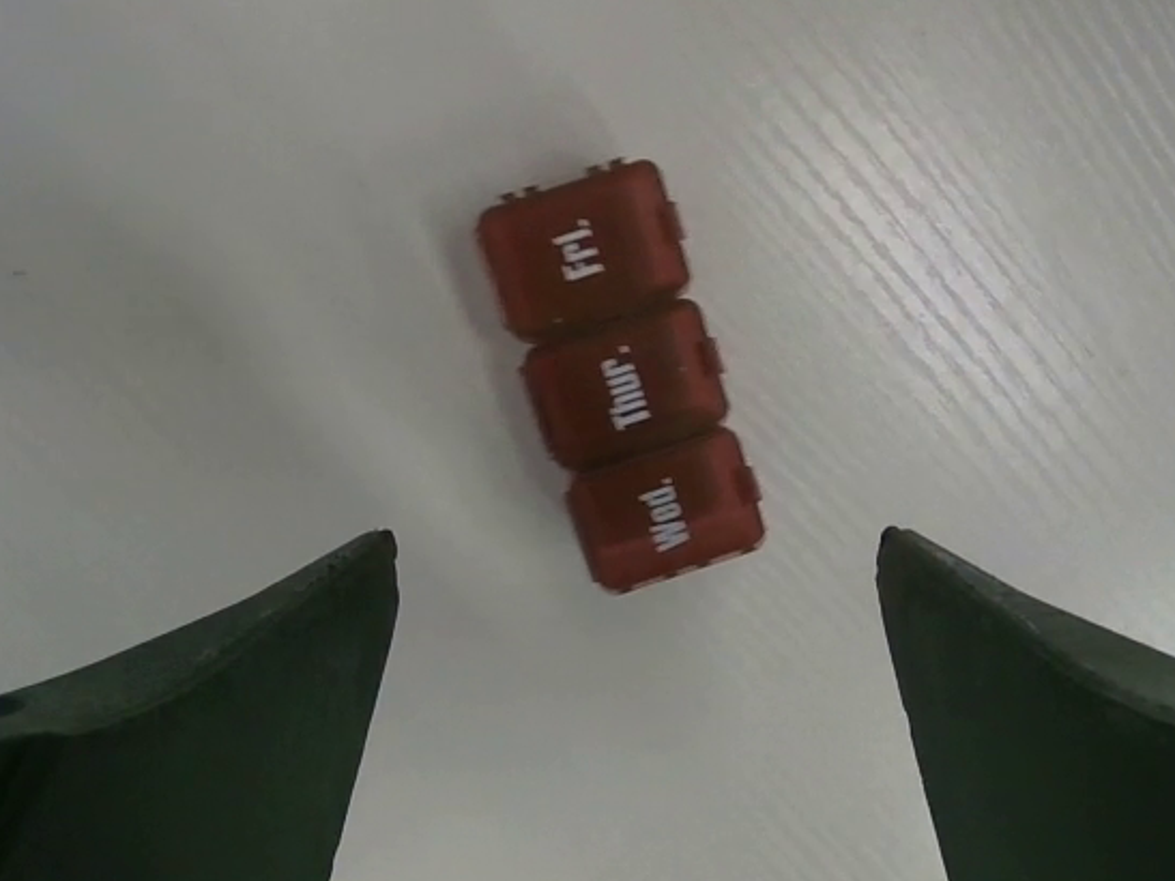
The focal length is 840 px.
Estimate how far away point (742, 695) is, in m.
0.215
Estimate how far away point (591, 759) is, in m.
0.215
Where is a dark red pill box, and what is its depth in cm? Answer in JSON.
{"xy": [585, 252], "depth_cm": 16.7}
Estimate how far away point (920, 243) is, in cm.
19.4
